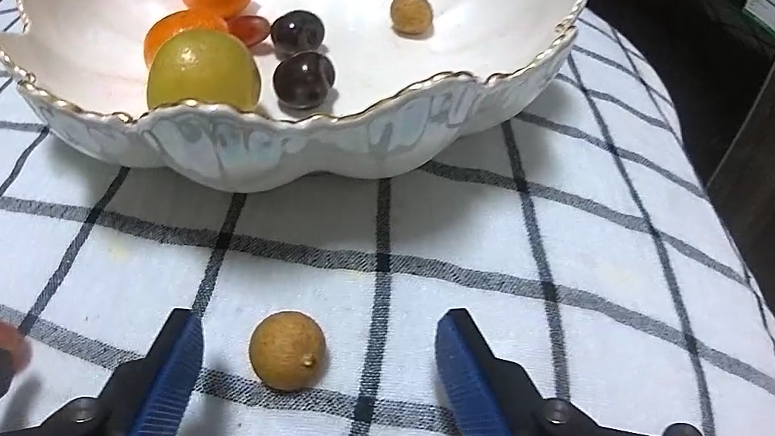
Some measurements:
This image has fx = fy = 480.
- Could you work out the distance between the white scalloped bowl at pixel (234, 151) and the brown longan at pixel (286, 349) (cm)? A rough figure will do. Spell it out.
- Six centimetres
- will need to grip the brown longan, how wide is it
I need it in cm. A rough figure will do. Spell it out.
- Two centimetres
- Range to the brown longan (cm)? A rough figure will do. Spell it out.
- Twelve centimetres
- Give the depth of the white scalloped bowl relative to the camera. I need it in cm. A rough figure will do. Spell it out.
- Thirteen centimetres
